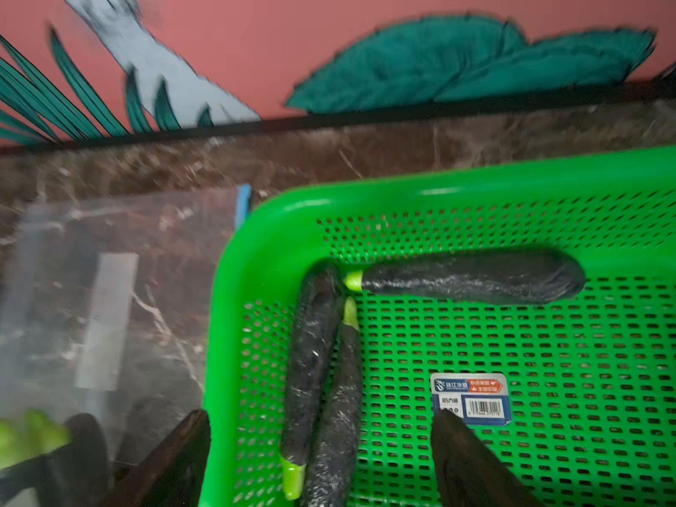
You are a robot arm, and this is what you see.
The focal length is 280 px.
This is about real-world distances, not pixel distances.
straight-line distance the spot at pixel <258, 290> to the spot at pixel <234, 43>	22.0 centimetres
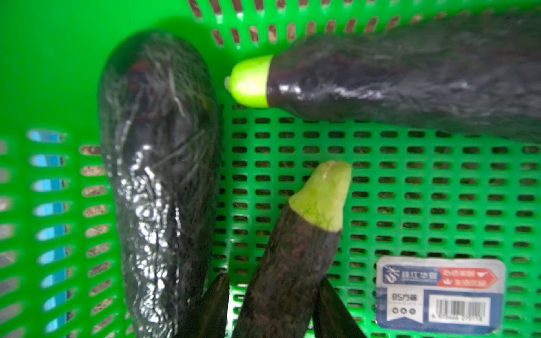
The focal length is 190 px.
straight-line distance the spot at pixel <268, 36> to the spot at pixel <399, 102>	5.4 centimetres
